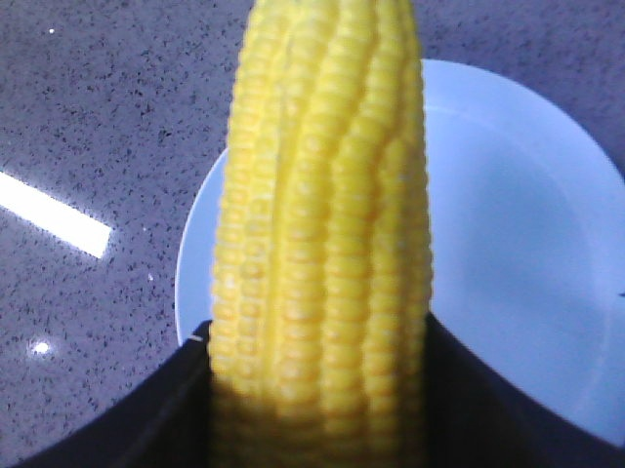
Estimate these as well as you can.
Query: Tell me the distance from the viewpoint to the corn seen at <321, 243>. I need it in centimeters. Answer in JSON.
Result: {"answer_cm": 8.2}
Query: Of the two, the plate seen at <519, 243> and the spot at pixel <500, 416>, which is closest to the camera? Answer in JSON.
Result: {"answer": "spot at pixel <500, 416>"}
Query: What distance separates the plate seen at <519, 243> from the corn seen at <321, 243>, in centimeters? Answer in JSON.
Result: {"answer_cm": 13.7}
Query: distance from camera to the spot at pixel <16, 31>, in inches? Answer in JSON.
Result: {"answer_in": 12.2}
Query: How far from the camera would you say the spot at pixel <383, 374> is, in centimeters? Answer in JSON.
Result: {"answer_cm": 8.1}
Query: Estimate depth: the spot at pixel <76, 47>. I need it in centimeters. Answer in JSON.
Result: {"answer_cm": 29.1}
